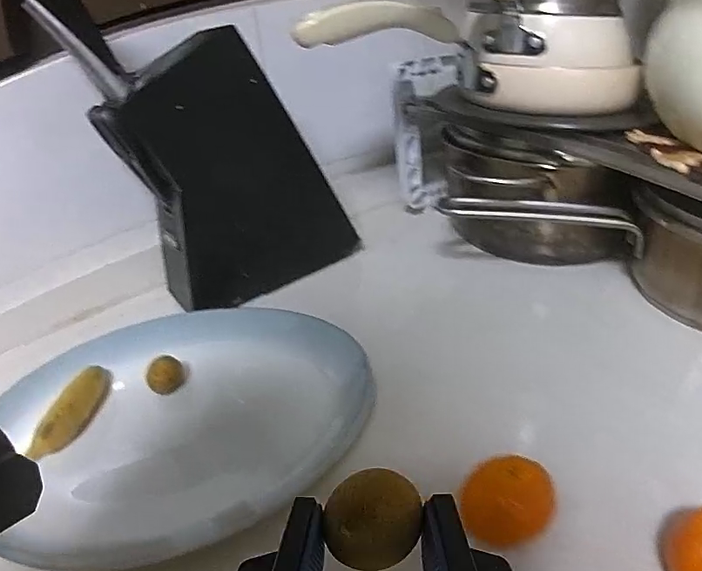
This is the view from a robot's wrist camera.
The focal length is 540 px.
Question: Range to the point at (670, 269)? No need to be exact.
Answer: About 0.36m

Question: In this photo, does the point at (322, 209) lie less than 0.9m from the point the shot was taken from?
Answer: Yes

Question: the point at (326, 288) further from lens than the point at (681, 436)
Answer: Yes

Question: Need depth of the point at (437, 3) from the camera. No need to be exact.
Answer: About 0.53m

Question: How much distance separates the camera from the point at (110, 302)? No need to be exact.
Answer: About 0.50m

